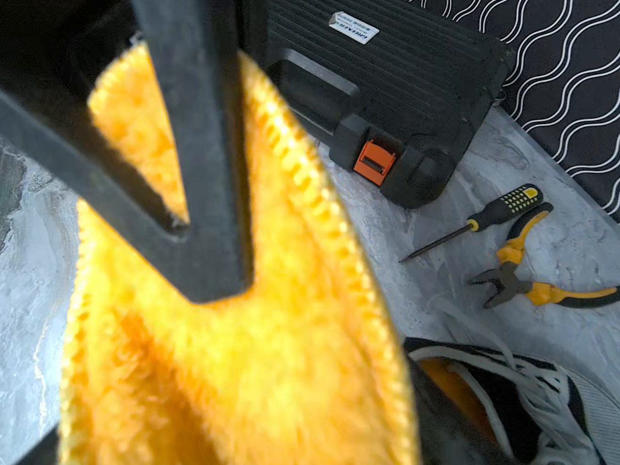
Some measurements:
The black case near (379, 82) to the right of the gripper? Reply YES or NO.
YES
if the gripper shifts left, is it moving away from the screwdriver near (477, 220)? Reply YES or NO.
YES
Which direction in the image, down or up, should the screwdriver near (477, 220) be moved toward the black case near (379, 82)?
up
